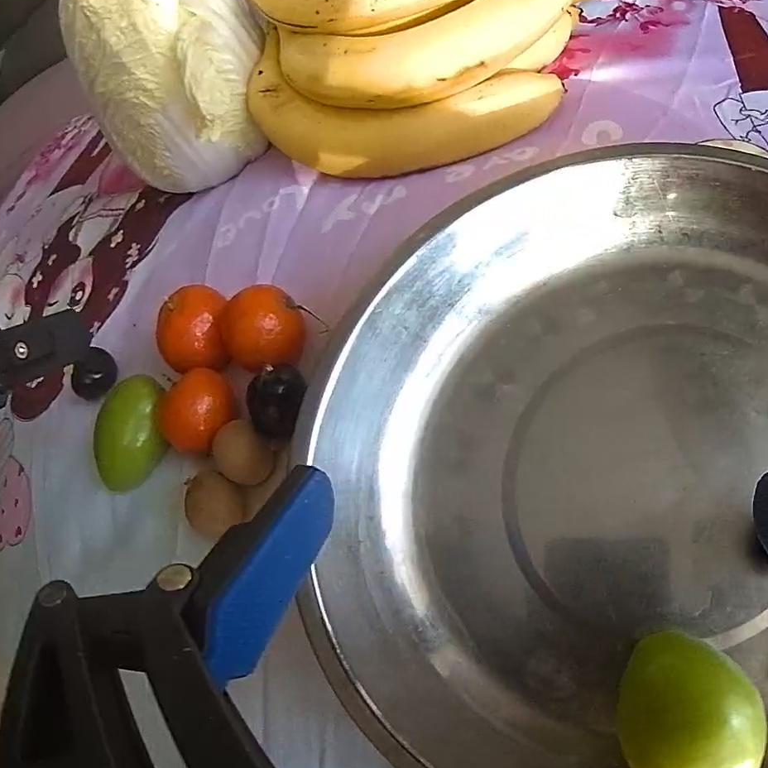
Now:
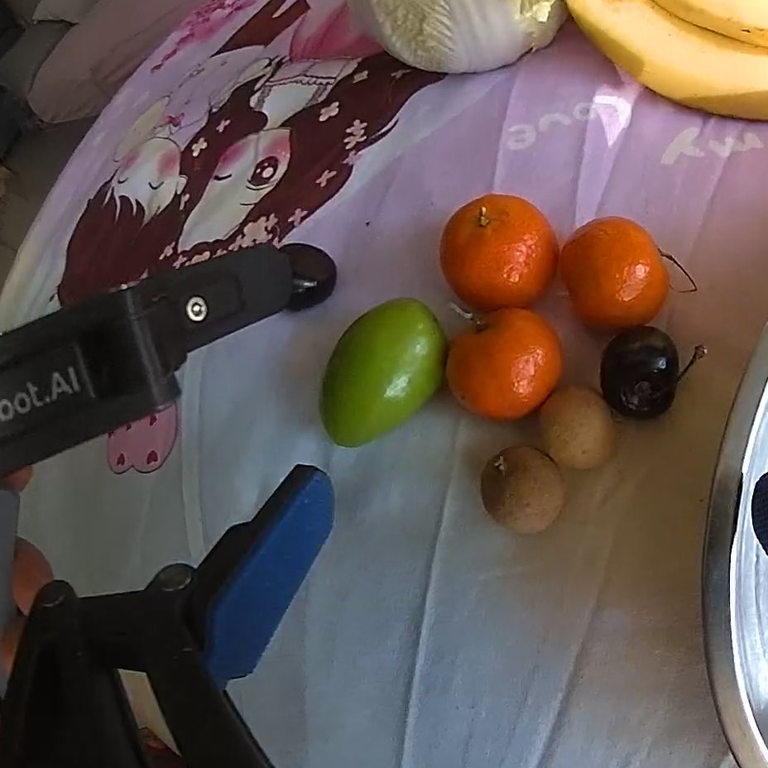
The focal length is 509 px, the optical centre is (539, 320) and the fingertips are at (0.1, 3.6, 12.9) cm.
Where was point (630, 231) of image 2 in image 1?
[259, 293]
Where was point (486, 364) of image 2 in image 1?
[171, 410]
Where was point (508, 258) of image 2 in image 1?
[187, 330]
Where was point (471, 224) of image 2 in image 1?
[165, 310]
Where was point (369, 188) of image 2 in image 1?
[137, 296]
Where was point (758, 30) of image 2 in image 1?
[378, 96]
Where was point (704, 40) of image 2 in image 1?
[345, 118]
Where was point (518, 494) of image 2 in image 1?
[196, 504]
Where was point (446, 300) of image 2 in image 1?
[166, 372]
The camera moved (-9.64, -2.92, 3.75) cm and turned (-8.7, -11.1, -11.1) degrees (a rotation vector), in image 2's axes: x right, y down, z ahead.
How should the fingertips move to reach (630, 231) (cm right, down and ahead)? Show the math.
Match in image 1: (259, 293)
Lens distortion: too large to triangulate
Estimated depth ≈ 15.6 cm
Right of the camera = (x - centre x) × depth / focal length = (630 - 539) × 15.6 / 509 = 2.8 cm
Down from the camera = (y - centre y) × depth / focal length = (231 - 320) × 15.6 / 509 = -2.7 cm
Offset = (right, down, depth) - fingertips = (2.8, -2.7, 15.6) - (0.1, 3.6, 12.9) = (2.7, -6.3, 2.7) cm
Between the fingers? no
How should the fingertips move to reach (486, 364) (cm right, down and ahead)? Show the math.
Match in image 1: (171, 410)
Lens distortion: too large to triangulate
Estimated depth ≈ 14.9 cm
Right of the camera = (x - centre x) × depth / focal length = (486 - 539) × 14.9 / 509 = -1.6 cm
Down from the camera = (y - centre y) × depth / focal length = (364 - 320) × 14.9 / 509 = 1.3 cm
Offset = (right, down, depth) - fingertips = (-1.6, 1.3, 14.9) - (0.1, 3.6, 12.9) = (-1.7, -2.3, 2.0) cm
Between the fingers? no
